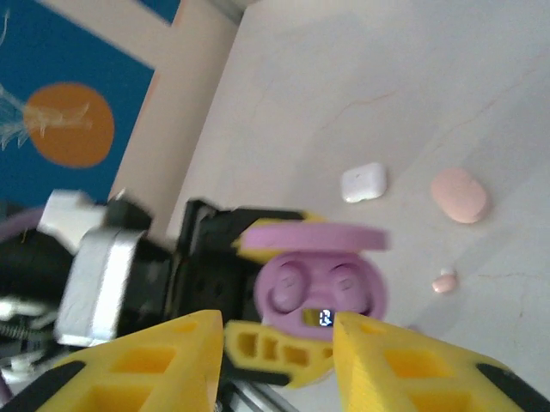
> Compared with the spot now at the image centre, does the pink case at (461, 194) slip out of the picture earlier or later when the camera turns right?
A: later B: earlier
A
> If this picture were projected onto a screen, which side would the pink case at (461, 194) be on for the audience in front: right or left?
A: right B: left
A
